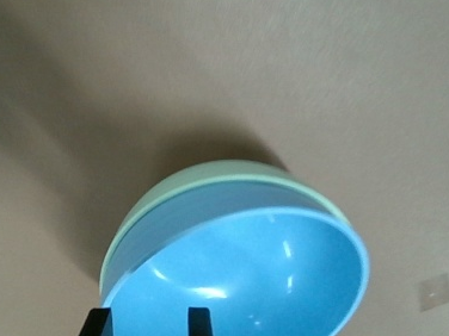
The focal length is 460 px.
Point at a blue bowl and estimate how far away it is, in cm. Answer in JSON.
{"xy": [238, 241], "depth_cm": 26.9}
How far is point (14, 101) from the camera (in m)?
0.24
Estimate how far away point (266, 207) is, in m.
0.19
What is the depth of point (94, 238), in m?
0.29
